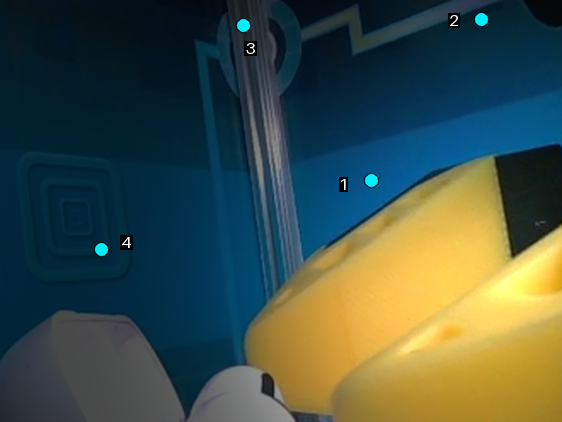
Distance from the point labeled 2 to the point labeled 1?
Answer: 0.192 meters.
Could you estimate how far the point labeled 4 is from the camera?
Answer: 0.608 meters.
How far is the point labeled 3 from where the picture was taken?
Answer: 0.819 meters.
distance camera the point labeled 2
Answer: 0.691 meters.
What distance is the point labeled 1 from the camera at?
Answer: 0.752 meters.
